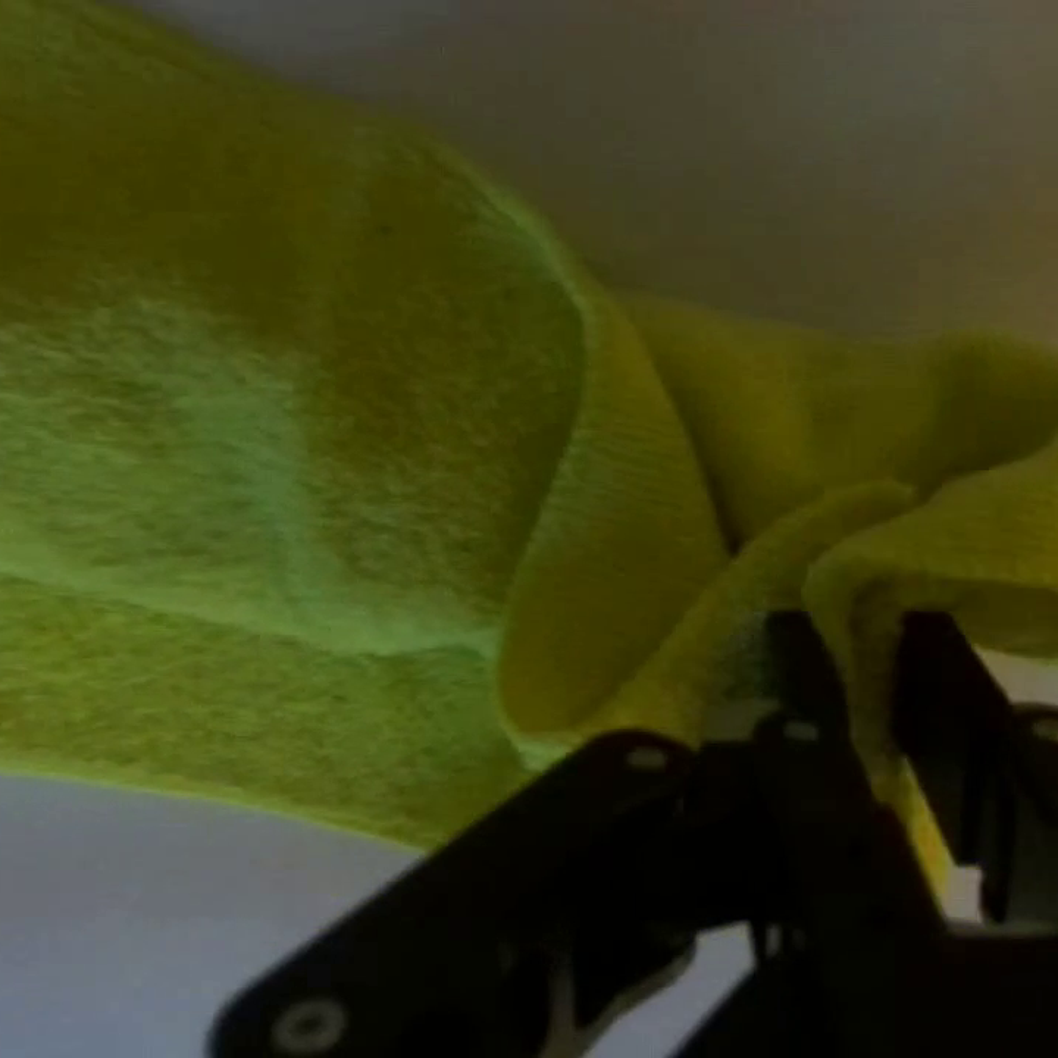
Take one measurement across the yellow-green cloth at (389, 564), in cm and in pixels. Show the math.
Physical span ≈ 13.7 cm
Edge pixels: (344, 823), (460, 162)
Apparent span = sqrt((460 - 344)^2 + (823 - 162)^2) = 671 px
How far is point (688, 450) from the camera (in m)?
0.18
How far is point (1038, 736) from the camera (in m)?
0.13
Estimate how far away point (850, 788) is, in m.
0.11
